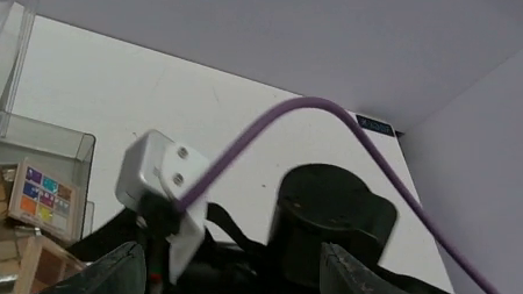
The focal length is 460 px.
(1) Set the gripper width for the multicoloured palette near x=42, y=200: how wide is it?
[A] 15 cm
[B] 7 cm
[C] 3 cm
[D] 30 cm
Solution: B
